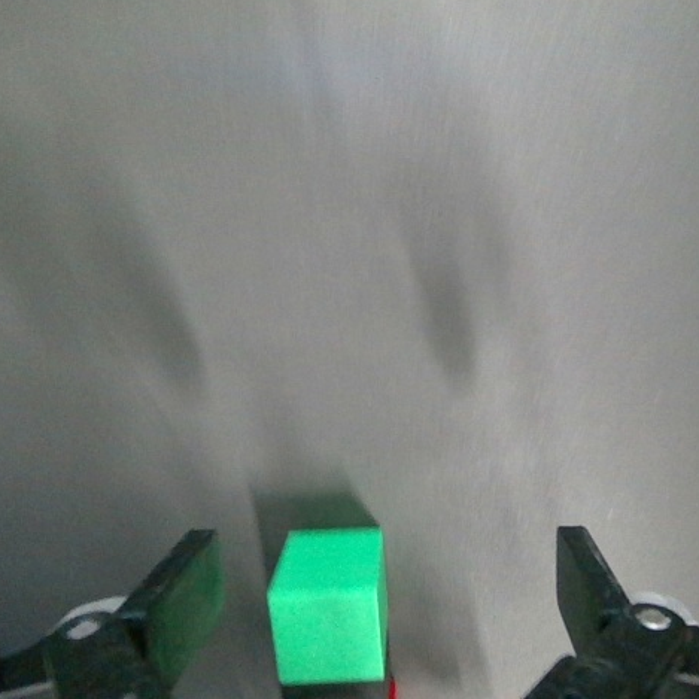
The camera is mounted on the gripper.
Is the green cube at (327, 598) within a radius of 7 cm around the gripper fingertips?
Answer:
Yes
